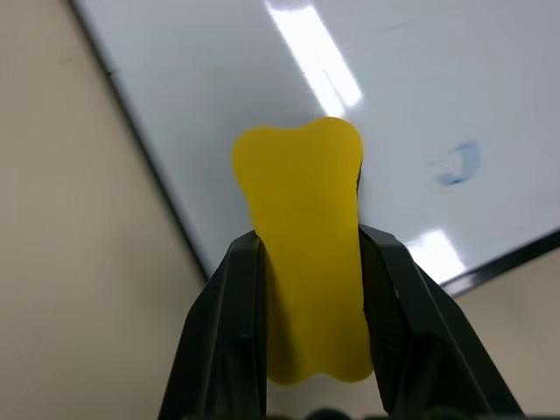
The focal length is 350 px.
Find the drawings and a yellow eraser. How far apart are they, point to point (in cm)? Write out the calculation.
Drawings: at (457, 164), depth ≈ 10.3 cm
Yellow eraser: at (301, 245), depth ≈ 8.5 cm
Difference across the image ≈ 5.3 cm
Depth difference = 10.3 - 8.5 = 1.8 cm
Distance = sqrt(difference across the image^2 + depth difference^2) = sqrt(5.3^2 + 1.8^2) = 5.6 cm
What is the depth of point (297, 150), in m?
0.09
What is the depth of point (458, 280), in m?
0.10
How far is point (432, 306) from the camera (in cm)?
6.5
